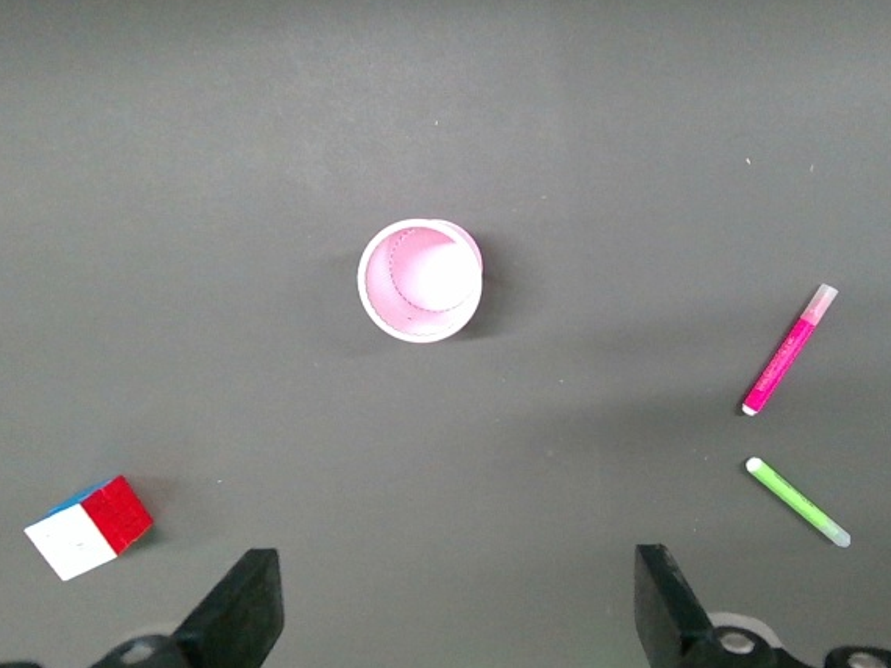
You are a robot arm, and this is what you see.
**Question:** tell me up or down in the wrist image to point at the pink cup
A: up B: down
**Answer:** A: up

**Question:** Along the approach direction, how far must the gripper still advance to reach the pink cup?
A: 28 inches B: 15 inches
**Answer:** B: 15 inches

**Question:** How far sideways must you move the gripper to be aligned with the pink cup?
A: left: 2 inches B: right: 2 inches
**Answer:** A: left: 2 inches

